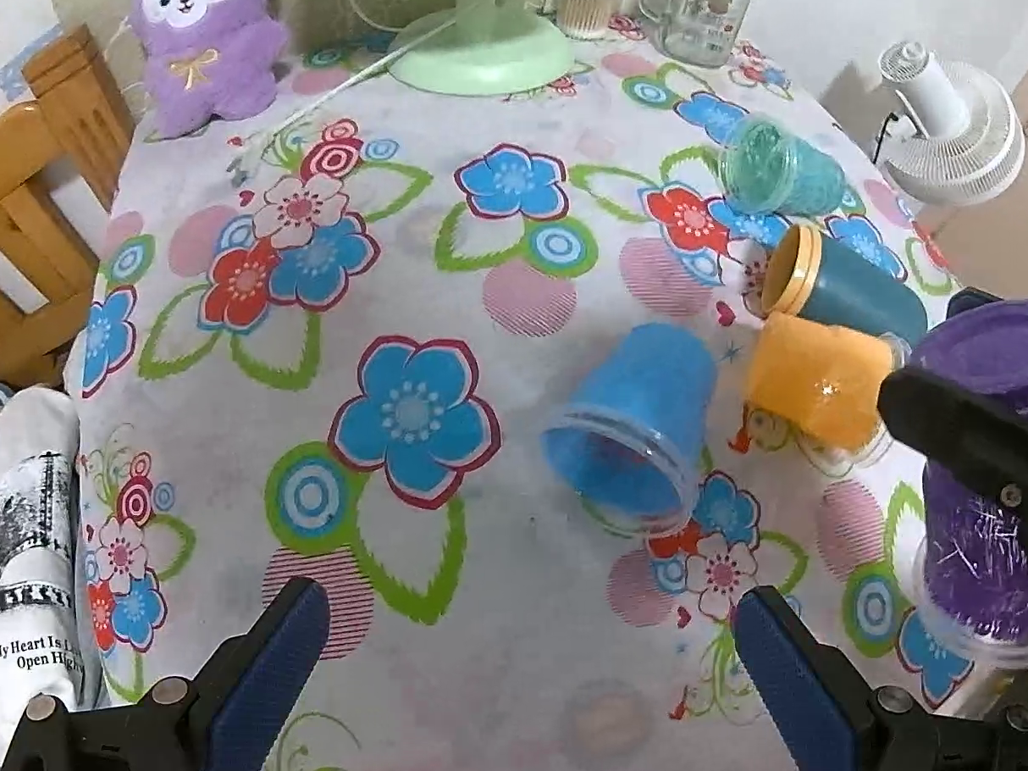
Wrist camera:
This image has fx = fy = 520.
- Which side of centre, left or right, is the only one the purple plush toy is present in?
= left
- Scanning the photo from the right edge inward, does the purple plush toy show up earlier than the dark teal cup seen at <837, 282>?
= no
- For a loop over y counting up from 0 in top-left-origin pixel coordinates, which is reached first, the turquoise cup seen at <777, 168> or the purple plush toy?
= the purple plush toy
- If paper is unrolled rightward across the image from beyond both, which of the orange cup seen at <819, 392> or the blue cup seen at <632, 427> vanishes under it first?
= the blue cup
